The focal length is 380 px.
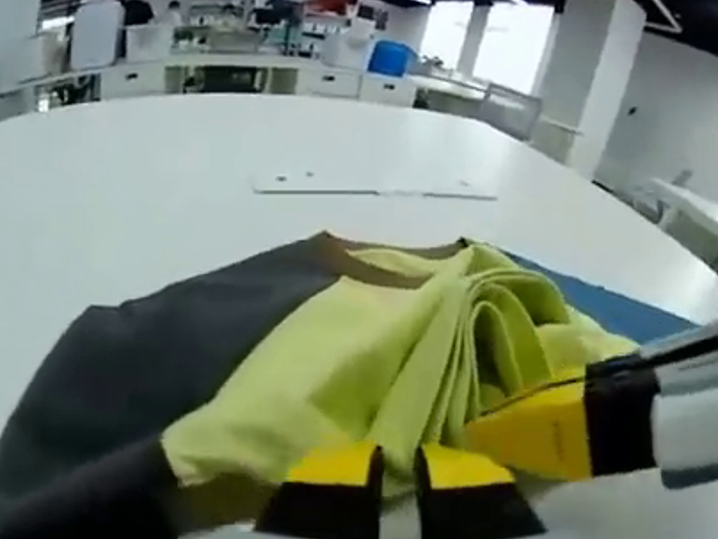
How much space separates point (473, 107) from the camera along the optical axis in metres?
2.837

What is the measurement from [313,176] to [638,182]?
16.555 feet

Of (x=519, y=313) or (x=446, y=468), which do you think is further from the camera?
(x=519, y=313)

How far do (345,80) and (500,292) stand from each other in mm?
2295

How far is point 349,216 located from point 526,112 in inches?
102.76

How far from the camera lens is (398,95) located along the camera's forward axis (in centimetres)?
227.8

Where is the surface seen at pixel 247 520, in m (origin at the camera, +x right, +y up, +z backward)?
(-0.042, -0.087, -0.107)

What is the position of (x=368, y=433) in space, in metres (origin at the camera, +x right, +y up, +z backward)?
(0.003, -0.062, -0.133)

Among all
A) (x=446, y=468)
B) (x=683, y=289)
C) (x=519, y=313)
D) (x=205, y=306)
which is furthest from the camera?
(x=683, y=289)

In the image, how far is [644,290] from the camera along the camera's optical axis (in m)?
0.323

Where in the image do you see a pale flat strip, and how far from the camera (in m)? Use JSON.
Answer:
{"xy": [374, 191], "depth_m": 0.388}

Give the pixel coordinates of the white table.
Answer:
(22, 226)

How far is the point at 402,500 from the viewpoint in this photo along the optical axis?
0.126m

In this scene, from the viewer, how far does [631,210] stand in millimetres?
621

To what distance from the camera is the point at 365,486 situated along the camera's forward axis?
0.277ft

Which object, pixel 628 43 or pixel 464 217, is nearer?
pixel 464 217

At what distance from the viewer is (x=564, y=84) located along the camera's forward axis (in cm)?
356.7

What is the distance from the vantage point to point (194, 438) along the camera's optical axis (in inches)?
4.33

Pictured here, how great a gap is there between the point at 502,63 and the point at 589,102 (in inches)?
83.42

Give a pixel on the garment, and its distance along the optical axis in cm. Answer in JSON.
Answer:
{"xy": [342, 369], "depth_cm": 13.8}
